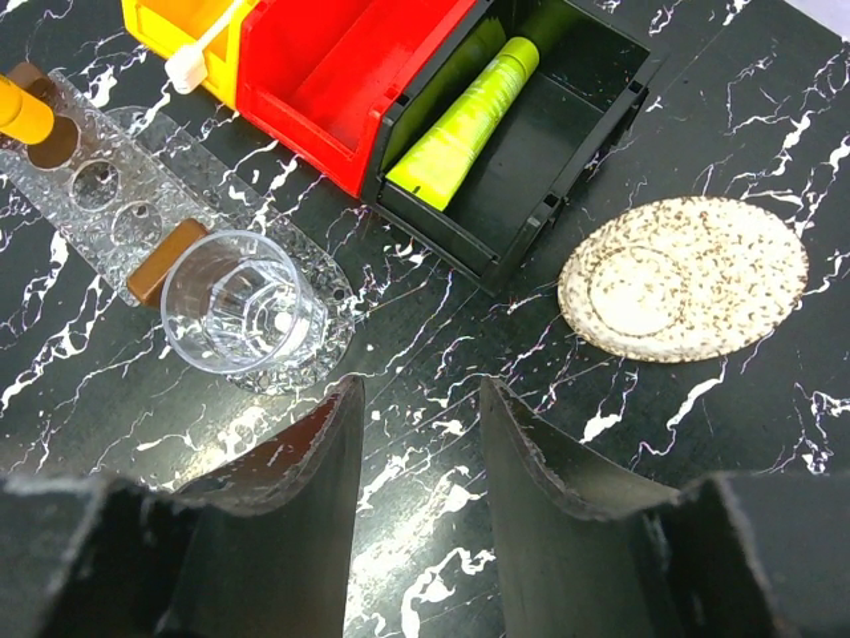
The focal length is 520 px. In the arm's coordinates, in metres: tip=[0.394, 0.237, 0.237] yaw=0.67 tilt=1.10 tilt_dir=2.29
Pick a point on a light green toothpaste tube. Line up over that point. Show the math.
Light green toothpaste tube: pixel (432, 172)
Spot straight below the gripper: (454, 422)
Gap right in the picture ≈ -0.010 m
Gap up in the picture ≈ 0.164 m
Picture right, in the arm's axes = (cos(yaw), sin(yaw)) = (cos(0.67), sin(0.67)) = (0.784, 0.621)
Picture up, in the arm's axes = (-sin(yaw), cos(yaw)) = (-0.621, 0.784)
Move = gap right × picture right + gap up × picture up = -0.010 × (0.784, 0.621) + 0.164 × (-0.621, 0.784) = (-0.110, 0.122) m
Target = tip + move = (0.394, 0.237) + (-0.110, 0.122) = (0.284, 0.359) m
Distance to move = √((-0.110)² + 0.122²) = 0.164 m
Lined up before the move (within 0.02 m)? 0.164 ≥ 0.02, so no
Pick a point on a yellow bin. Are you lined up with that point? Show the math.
Yellow bin: pixel (166, 25)
Spot straight below the gripper: (454, 422)
Gap right in the picture ≈ -0.210 m
Gap up in the picture ≈ 0.291 m
Picture right, in the arm's axes = (cos(yaw), sin(yaw)) = (cos(0.67), sin(0.67)) = (0.784, 0.621)
Picture up, in the arm's axes = (-sin(yaw), cos(yaw)) = (-0.621, 0.784)
Move = gap right × picture right + gap up × picture up = -0.210 × (0.784, 0.621) + 0.291 × (-0.621, 0.784) = (-0.345, 0.098) m
Target = tip + move = (0.394, 0.237) + (-0.345, 0.098) = (0.049, 0.335) m
Distance to move = √((-0.345)² + 0.098²) = 0.359 m
Lined up (within 0.02 m)? 0.359 ≥ 0.02, so no
